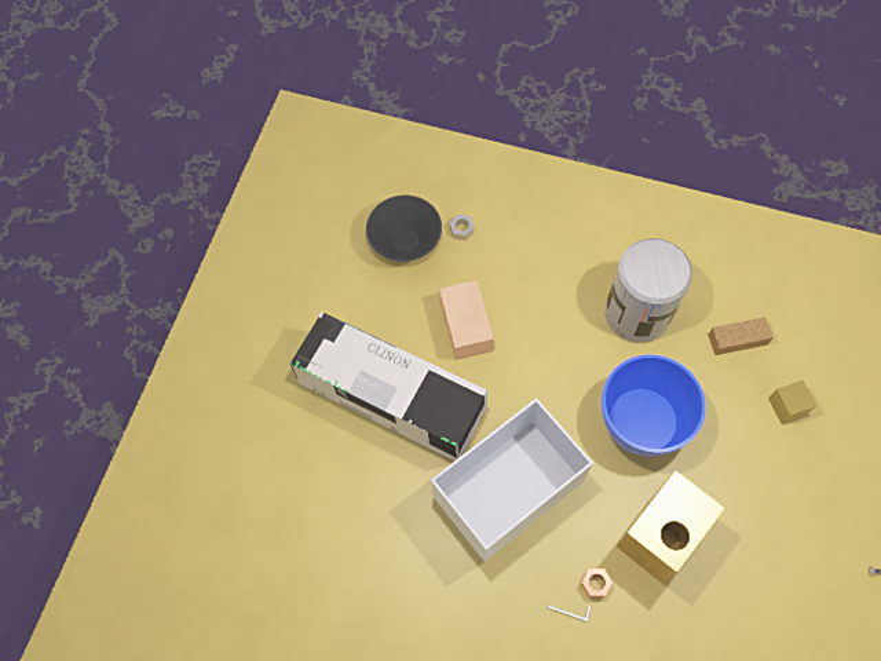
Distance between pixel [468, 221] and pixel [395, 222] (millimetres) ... 85
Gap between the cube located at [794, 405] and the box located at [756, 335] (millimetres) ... 55
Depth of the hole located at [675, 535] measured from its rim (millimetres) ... 48
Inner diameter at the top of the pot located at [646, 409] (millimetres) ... 96
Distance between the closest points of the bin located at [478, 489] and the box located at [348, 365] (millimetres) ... 12
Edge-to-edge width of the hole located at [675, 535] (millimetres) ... 28
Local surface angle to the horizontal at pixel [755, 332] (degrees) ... 1
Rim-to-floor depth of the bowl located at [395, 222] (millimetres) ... 29
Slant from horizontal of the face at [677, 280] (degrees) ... 1
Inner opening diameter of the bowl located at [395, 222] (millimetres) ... 81
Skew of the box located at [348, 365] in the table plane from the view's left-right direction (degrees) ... 27
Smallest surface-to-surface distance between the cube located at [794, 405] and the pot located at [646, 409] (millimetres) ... 89
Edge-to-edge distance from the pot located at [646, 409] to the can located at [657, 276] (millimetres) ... 37
